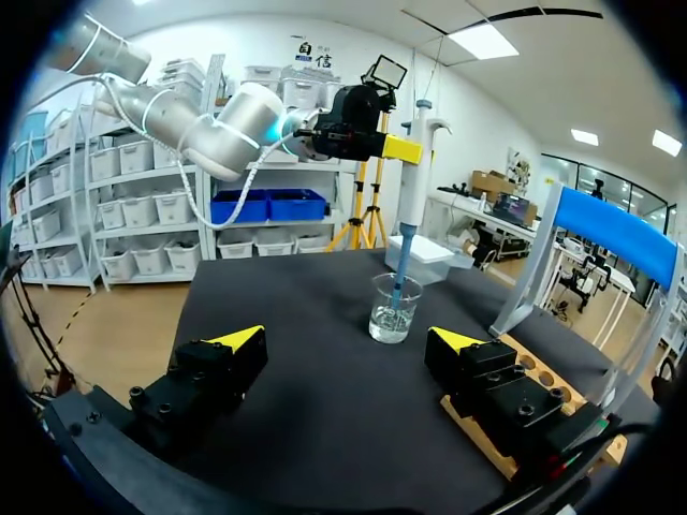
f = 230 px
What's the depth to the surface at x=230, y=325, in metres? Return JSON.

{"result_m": 0.287}

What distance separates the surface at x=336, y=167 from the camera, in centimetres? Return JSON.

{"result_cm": 164.0}

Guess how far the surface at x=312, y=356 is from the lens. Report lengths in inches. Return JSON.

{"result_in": 10.3}

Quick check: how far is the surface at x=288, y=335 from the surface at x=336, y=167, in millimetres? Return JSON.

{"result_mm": 1539}

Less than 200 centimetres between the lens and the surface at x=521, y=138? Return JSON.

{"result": false}

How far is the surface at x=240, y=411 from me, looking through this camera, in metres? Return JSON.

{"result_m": 0.169}

